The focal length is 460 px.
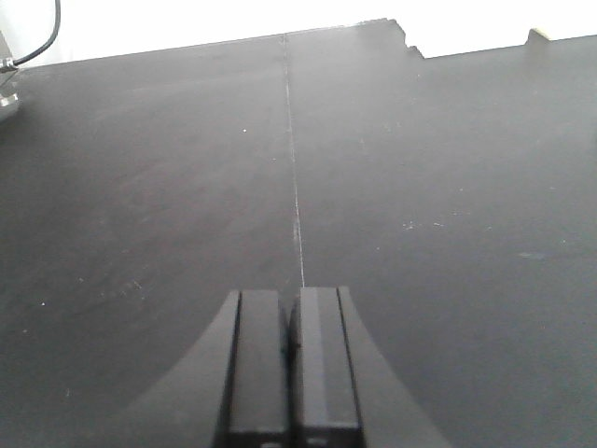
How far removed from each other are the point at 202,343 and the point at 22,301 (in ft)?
0.925

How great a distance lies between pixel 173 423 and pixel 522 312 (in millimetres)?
247

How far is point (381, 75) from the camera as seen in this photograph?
22.33 inches

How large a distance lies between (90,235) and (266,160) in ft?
0.547

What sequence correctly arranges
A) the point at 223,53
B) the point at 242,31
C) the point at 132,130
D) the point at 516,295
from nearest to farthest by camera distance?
1. the point at 516,295
2. the point at 132,130
3. the point at 223,53
4. the point at 242,31

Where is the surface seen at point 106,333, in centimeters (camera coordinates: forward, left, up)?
(28.5, 11.2, -8.0)

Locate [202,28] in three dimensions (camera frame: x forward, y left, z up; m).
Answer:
(0.774, 0.144, 0.296)

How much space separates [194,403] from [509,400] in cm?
20.2

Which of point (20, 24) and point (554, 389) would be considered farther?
point (20, 24)

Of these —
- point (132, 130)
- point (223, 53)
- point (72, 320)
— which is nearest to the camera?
point (72, 320)

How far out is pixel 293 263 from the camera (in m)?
0.315

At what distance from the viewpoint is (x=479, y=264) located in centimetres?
29.4

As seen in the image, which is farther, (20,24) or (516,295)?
(20,24)

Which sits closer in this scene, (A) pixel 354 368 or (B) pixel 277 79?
(A) pixel 354 368

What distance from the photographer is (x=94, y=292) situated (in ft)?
1.040

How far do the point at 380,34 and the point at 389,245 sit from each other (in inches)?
18.76

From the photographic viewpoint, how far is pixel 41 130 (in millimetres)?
556

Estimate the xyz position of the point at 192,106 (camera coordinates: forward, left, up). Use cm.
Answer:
(56.2, 11.7, 12.0)

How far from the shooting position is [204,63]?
2.238 ft

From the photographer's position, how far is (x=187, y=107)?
561 millimetres

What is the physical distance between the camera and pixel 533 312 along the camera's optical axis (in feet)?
0.857

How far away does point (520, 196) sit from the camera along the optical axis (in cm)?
34.5

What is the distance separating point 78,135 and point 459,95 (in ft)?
1.402
